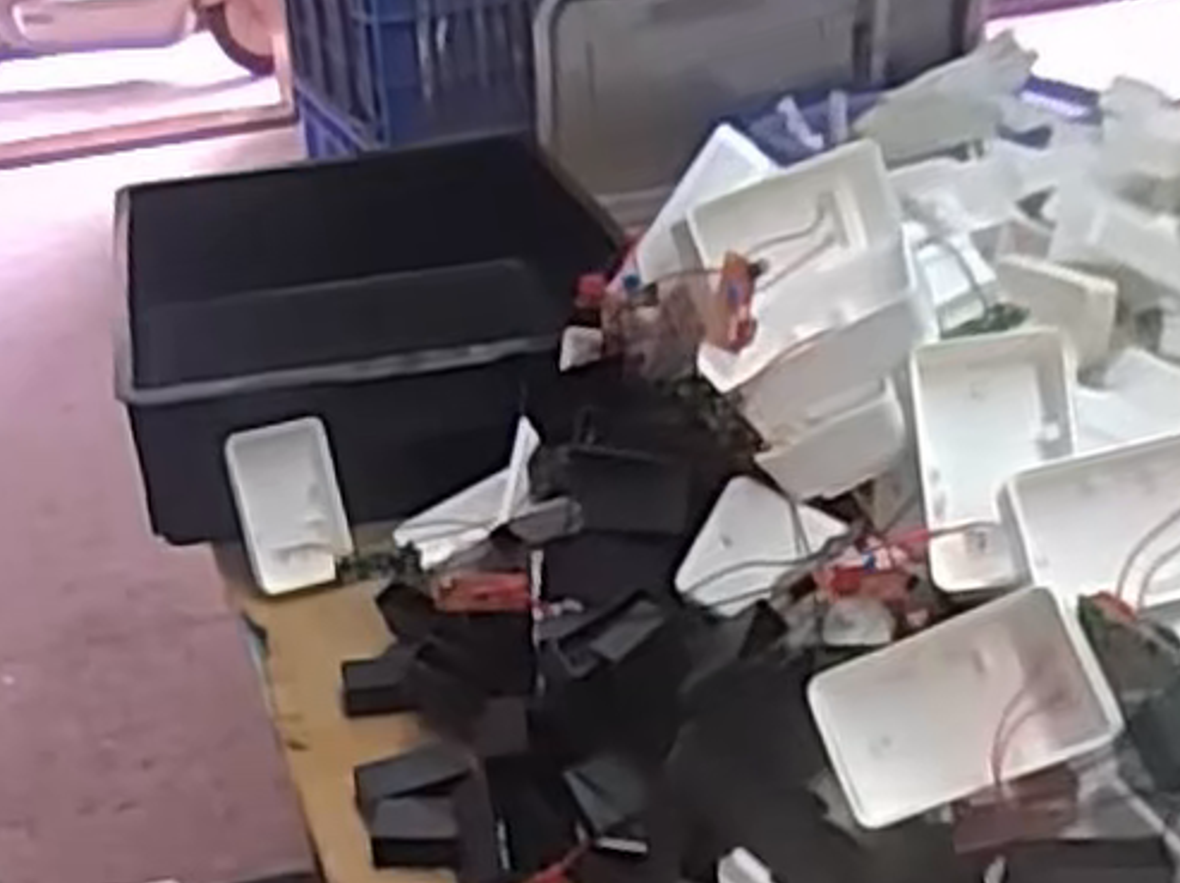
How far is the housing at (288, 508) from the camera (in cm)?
92.7
